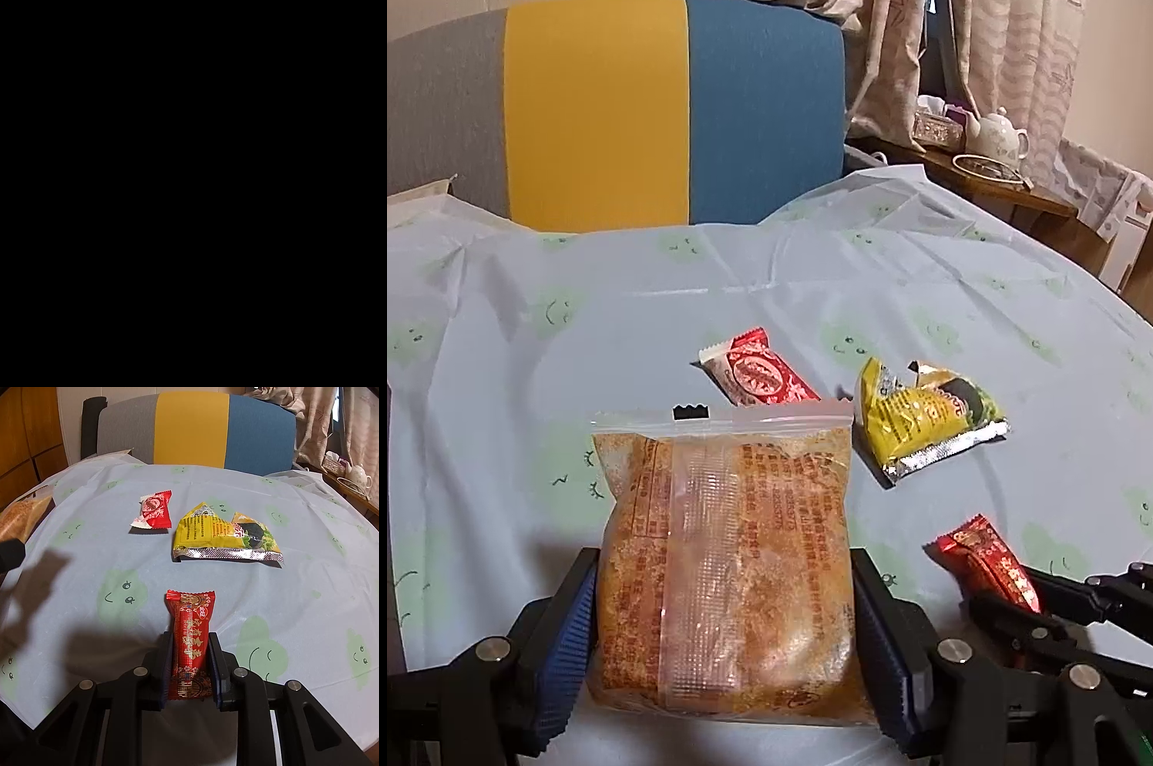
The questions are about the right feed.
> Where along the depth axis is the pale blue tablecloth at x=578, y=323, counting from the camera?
31.3 centimeters.
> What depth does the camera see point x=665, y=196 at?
93.3 centimeters.
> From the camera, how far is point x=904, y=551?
21.3 centimeters.
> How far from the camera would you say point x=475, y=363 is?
26.9 centimeters.
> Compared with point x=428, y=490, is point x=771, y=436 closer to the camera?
Yes.
